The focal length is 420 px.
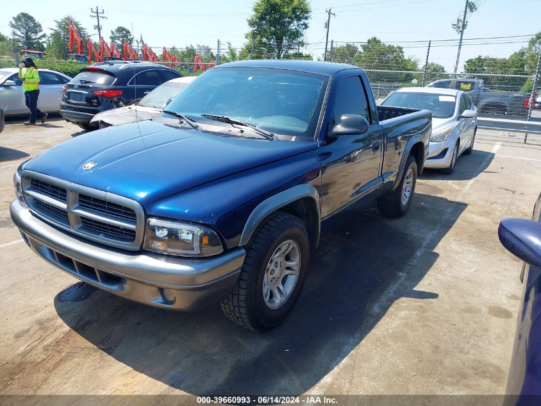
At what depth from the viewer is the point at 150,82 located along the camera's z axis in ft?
34.8

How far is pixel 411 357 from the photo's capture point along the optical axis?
2.99 metres

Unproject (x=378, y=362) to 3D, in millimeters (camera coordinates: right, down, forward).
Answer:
(751, 1105, 2921)

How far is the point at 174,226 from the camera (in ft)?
7.87

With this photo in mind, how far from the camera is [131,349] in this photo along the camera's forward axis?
9.60 ft

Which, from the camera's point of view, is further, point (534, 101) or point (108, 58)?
point (108, 58)

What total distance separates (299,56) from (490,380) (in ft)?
98.5

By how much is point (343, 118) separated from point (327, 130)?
0.16 metres

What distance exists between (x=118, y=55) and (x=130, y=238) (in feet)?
110

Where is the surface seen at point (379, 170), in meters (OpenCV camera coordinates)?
(1.19, -0.35, 4.57)

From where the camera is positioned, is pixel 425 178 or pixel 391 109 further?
pixel 425 178

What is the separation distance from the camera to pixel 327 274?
411 cm

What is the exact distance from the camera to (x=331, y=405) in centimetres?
253

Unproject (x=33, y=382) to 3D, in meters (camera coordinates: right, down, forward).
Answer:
(-1.47, 1.11, 2.60)

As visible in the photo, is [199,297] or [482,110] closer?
[199,297]

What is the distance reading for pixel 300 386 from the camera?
267 centimetres

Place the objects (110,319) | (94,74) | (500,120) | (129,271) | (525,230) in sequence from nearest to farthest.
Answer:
(525,230)
(129,271)
(110,319)
(94,74)
(500,120)

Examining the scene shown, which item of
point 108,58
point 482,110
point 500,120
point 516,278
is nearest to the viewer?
point 516,278

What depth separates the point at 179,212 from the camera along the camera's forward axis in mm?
2404

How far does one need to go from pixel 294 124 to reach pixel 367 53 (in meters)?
21.3

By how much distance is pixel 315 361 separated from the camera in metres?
2.89

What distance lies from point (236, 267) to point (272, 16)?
47137mm

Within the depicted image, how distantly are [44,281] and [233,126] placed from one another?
219cm
